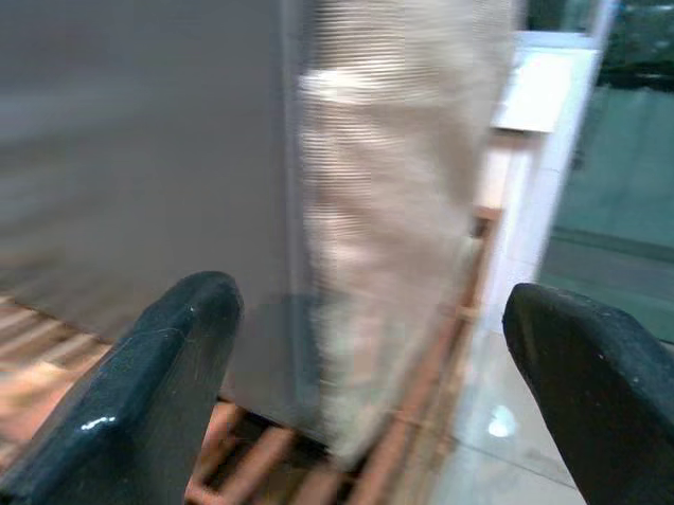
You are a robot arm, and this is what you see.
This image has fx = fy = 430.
Give me the depth of the spot at (364, 248). Answer: 22.3 cm.
Which of the spot at (358, 323) and the spot at (347, 127) is at the greater distance from the camera? Answer: The spot at (358, 323).
At what distance from the camera does the spot at (410, 370) appear? Answer: 35.2 cm.
Depth estimate for the spot at (510, 305), please. Answer: 10.1 cm.
Distance between the spot at (410, 370) and the spot at (312, 232) please Answer: 19.5 cm.
